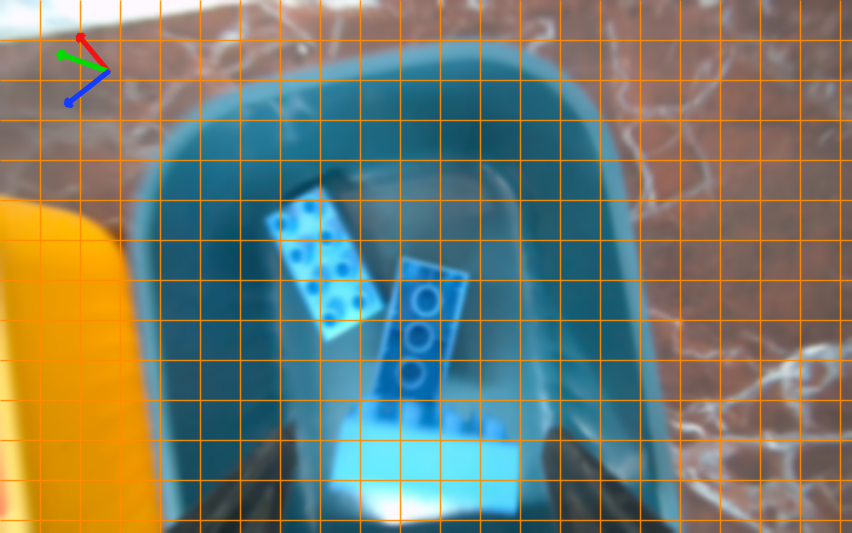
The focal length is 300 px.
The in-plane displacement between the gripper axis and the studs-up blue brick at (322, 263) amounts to 0.042m to the left and 0.025m up.
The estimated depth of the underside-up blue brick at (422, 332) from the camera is 0.137m.
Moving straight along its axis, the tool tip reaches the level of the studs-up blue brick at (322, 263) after 0.068m.
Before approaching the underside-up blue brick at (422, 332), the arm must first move 0.005m to the right and 0.001m up.
